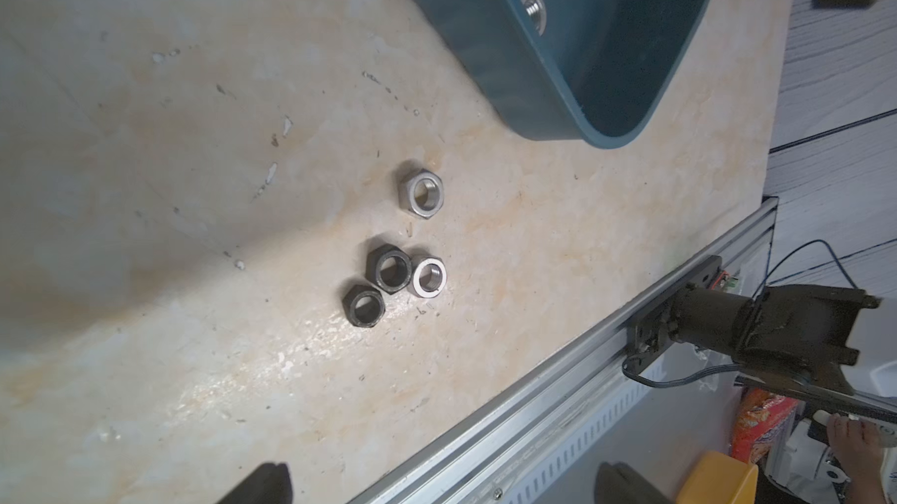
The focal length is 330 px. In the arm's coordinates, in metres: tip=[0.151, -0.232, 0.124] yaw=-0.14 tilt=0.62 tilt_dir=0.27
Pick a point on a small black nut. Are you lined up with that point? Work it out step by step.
Small black nut: pixel (364, 306)
Where the gripper would land if lowered vertically: (323, 338)
Gap right in the image: about 0.022 m
Gap up in the image: about 0.015 m
Image right, in the arm's axes = (cos(yaw), sin(yaw)) = (cos(-0.14), sin(-0.14)) = (0.990, -0.140)
Image up, in the arm's axes = (-sin(yaw), cos(yaw)) = (0.140, 0.990)
Move = gap right * image right + gap up * image up = 0.022 * (0.990, -0.140) + 0.015 * (0.140, 0.990) = (0.024, 0.012) m
Target = tip + move = (0.151, -0.232) + (0.024, 0.012) = (0.175, -0.220) m
Distance to move = sqrt(0.024^2 + 0.012^2) = 0.027 m
Lined up (within 0.02 m)? 0.027 >= 0.02, so no
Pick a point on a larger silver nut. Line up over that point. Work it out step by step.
Larger silver nut: pixel (420, 189)
Where the gripper would land if lowered vertically: (323, 338)
Gap right in the image: about 0.062 m
Gap up in the image: about 0.076 m
Image right, in the arm's axes = (cos(yaw), sin(yaw)) = (cos(-0.14), sin(-0.14)) = (0.990, -0.140)
Image up, in the arm's axes = (-sin(yaw), cos(yaw)) = (0.140, 0.990)
Move = gap right * image right + gap up * image up = 0.062 * (0.990, -0.140) + 0.076 * (0.140, 0.990) = (0.072, 0.067) m
Target = tip + move = (0.151, -0.232) + (0.072, 0.067) = (0.223, -0.165) m
Distance to move = sqrt(0.072^2 + 0.067^2) = 0.098 m
Lined up before moving (within 0.02 m)? 0.098 >= 0.02, so no
